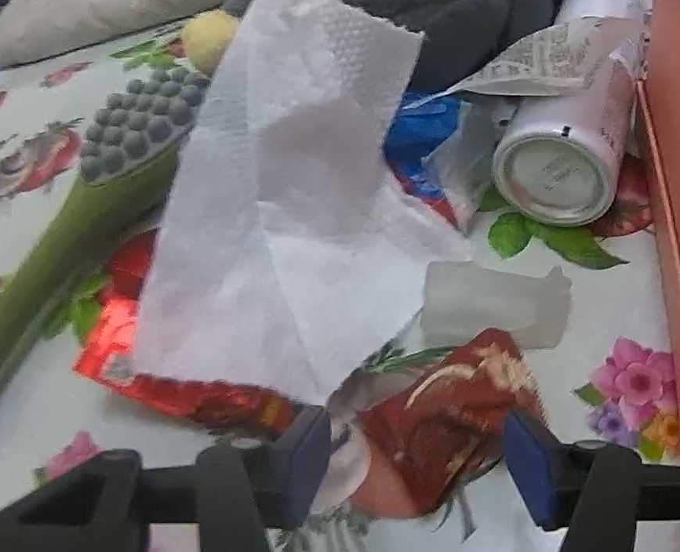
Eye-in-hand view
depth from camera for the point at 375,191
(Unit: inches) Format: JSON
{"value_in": 10.9}
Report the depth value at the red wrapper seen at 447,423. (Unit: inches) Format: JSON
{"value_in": 8.0}
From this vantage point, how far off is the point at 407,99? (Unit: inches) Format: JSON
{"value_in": 10.8}
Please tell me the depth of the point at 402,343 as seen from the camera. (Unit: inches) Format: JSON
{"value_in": 9.9}
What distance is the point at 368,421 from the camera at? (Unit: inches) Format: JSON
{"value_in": 9.0}
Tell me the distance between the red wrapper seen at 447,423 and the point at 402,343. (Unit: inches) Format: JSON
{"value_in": 2.2}
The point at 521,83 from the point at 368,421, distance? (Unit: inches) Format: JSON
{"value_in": 6.2}
